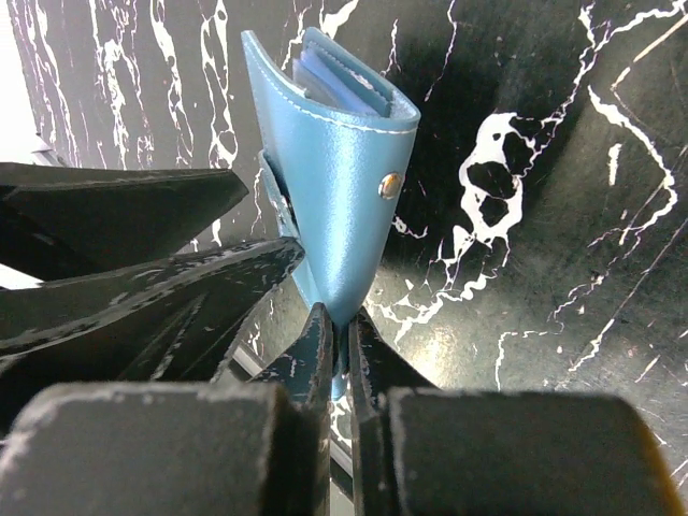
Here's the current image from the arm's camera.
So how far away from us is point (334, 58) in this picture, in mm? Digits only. 116
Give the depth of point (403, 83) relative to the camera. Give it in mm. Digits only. 150
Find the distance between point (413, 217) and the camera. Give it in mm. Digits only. 166
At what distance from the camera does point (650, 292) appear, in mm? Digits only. 118
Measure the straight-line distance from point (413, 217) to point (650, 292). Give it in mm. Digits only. 81
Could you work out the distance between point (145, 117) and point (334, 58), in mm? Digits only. 231
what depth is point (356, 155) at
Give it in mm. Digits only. 92
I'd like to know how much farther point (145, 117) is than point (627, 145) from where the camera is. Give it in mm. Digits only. 184
